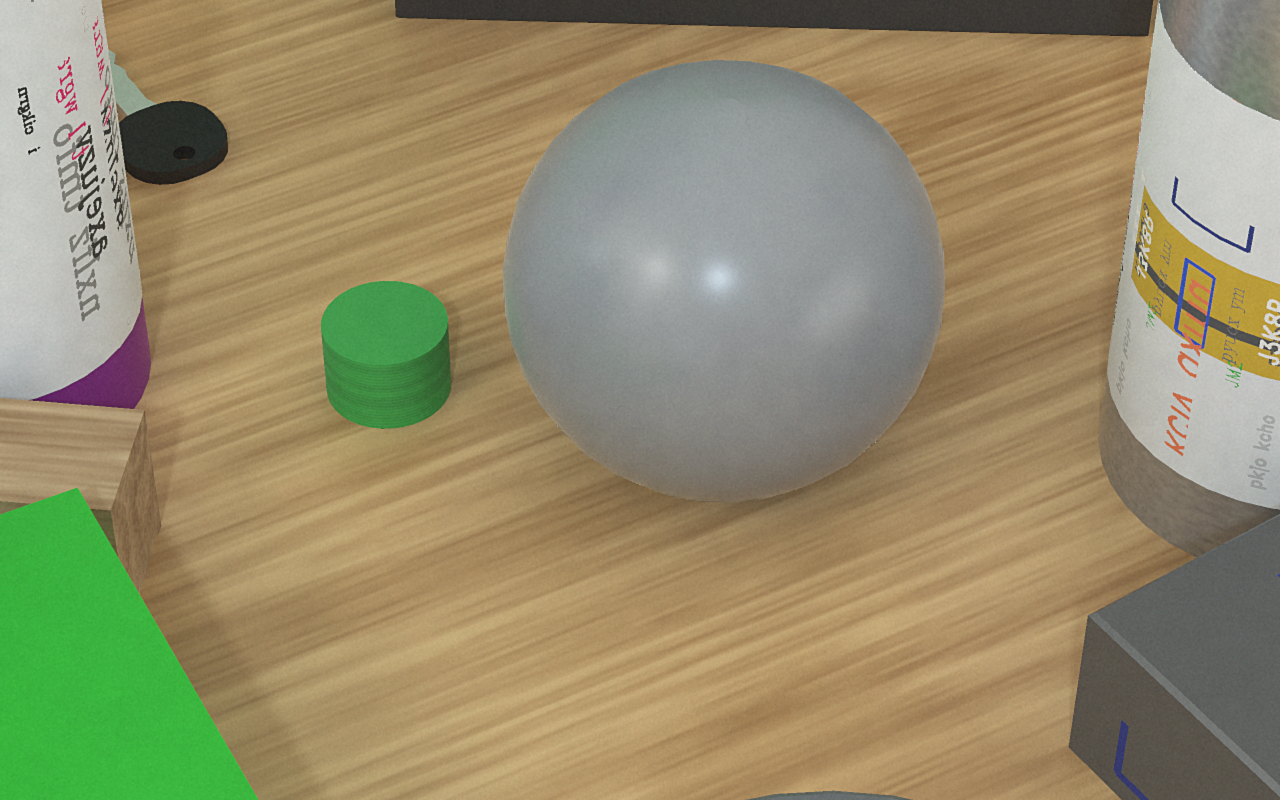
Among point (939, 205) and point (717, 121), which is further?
point (939, 205)

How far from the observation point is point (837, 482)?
50.0 cm

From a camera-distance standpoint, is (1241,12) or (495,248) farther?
(495,248)

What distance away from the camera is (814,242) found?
45.2 cm

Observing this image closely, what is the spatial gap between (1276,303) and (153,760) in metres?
0.17

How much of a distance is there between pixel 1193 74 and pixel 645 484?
104mm

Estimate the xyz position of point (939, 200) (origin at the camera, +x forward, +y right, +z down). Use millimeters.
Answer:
(552, 53, -35)

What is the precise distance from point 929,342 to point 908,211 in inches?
0.83

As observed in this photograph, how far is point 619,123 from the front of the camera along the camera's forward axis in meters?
0.46

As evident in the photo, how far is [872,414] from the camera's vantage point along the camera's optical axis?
467mm

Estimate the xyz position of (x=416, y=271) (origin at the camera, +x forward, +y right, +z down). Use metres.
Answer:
(0.538, -0.038, -0.022)

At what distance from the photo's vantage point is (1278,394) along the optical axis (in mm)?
460

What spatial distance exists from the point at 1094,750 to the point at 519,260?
11.1 cm

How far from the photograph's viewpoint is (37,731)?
41.8 cm

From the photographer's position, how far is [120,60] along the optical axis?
22.88 inches

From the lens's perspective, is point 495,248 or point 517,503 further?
point 495,248

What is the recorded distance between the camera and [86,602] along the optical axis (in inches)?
17.13
